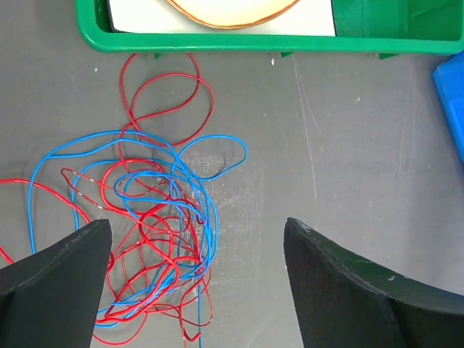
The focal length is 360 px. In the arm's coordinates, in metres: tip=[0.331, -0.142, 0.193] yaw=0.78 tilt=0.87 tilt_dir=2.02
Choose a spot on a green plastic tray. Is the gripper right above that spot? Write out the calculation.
Green plastic tray: pixel (421, 16)
Going straight down, the gripper lands at: (124, 193)
Error right in the image ≈ 0.312 m
Error up in the image ≈ 0.182 m
Image right, in the arm's axes = (cos(yaw), sin(yaw)) = (cos(0.78), sin(0.78)) = (0.711, 0.703)
Image up, in the arm's axes = (-sin(yaw), cos(yaw)) = (-0.703, 0.711)
Move = error right × image right + error up × image up = 0.312 × (0.711, 0.703) + 0.182 × (-0.703, 0.711) = (0.094, 0.349) m
Goal = tip + move = (0.331, -0.142) + (0.094, 0.349) = (0.425, 0.207) m
Distance to move = √(0.094² + 0.349²) = 0.361 m
Lined up (within 0.02 m)? 0.361 ≥ 0.02, so no
